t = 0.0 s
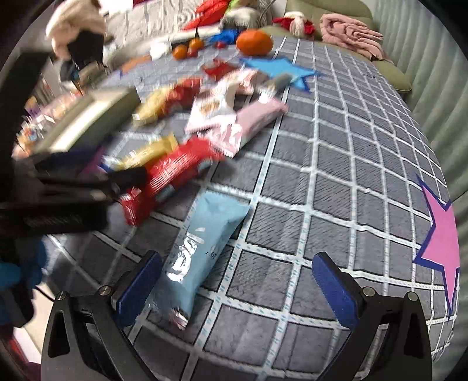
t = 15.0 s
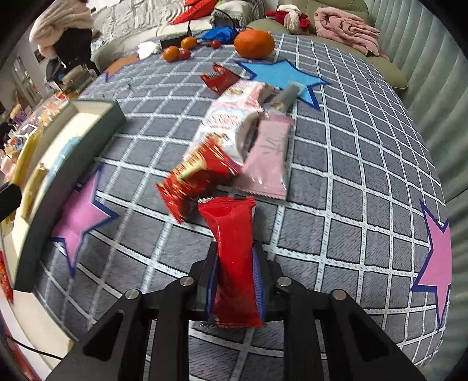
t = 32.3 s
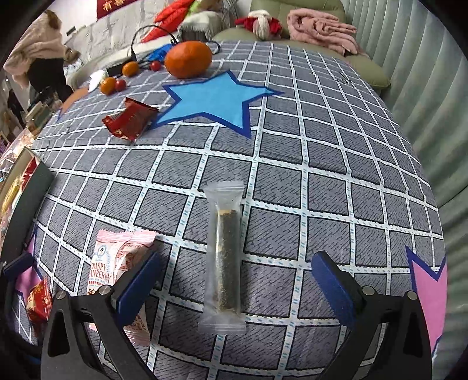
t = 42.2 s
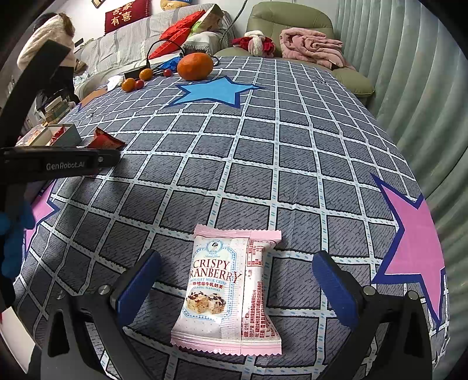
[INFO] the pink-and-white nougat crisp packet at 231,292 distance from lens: 0.082 m
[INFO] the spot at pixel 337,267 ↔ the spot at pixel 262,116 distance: 0.193 m
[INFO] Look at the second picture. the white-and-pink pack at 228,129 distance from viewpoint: 0.151 m
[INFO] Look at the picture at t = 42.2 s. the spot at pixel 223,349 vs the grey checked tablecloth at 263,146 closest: The spot at pixel 223,349
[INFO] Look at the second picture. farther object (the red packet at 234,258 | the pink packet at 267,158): The pink packet
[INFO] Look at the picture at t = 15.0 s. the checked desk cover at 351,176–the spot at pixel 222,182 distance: 0.130 m
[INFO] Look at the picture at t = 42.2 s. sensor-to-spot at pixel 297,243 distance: 0.118 m
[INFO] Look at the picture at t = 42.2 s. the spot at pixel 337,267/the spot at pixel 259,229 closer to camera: The spot at pixel 337,267
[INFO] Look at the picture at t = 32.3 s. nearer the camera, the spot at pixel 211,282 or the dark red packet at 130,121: The spot at pixel 211,282
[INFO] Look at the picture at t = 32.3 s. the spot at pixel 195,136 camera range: 0.161 m
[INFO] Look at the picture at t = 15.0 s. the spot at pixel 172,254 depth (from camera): 0.130 m
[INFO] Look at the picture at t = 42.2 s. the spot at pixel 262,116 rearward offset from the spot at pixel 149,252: 0.115 m
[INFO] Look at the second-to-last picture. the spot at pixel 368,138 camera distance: 0.167 m
